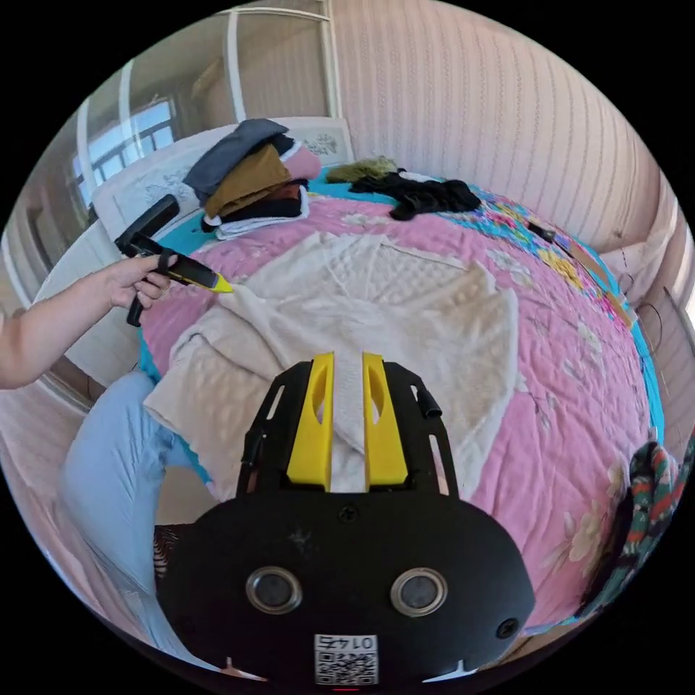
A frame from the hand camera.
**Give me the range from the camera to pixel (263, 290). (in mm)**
About 308 mm from the camera.

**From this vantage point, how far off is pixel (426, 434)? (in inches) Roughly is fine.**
Somewhere near 3 in.

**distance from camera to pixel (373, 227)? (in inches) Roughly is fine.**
Looks like 18 in.

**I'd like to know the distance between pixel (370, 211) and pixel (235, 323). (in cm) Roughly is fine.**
Roughly 54 cm.

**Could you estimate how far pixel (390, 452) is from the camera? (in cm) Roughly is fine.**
Pixel (390, 452) sits about 6 cm away.

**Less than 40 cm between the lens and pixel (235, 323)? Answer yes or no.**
Yes

